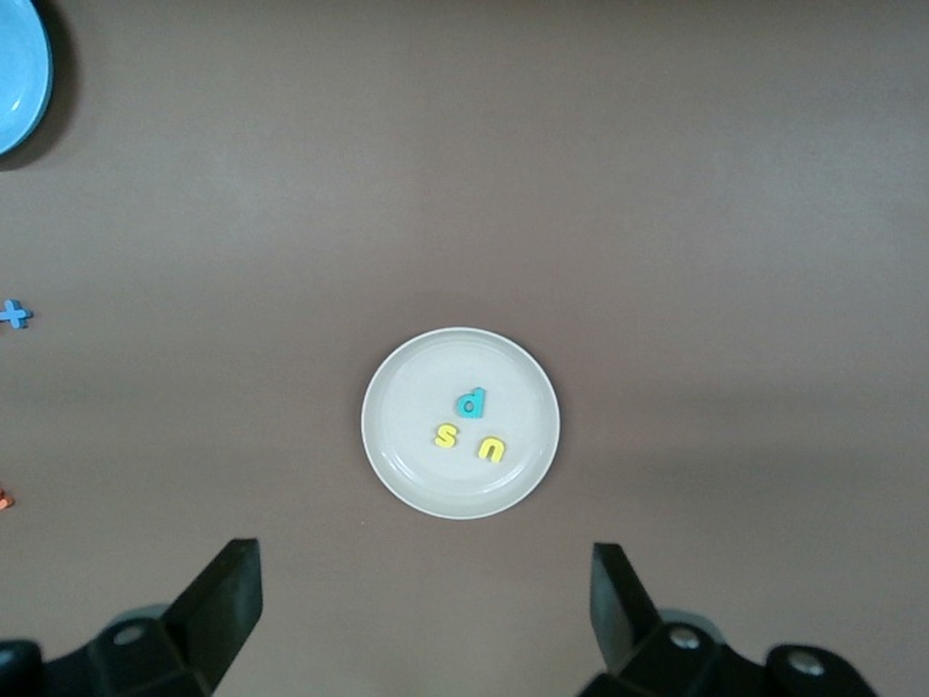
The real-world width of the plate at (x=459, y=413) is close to 0.198 m.
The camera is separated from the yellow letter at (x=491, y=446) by 0.578 m.
